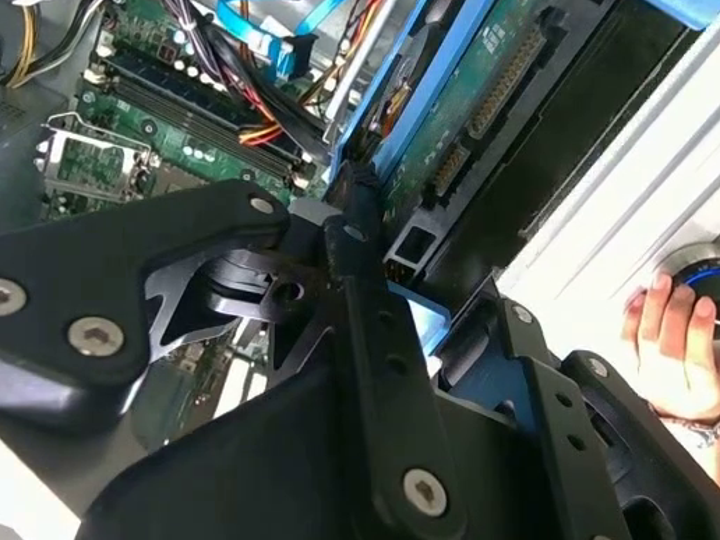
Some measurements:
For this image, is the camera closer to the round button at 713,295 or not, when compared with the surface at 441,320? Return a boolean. false
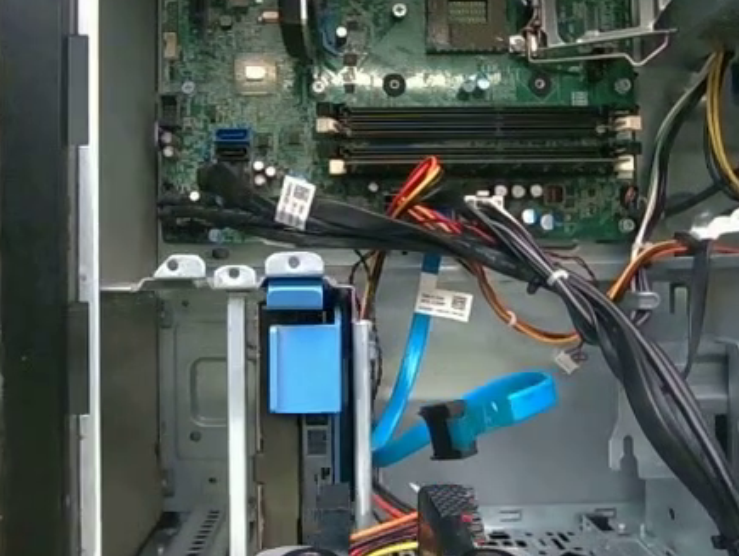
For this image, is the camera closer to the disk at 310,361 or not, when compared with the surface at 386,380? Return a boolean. true
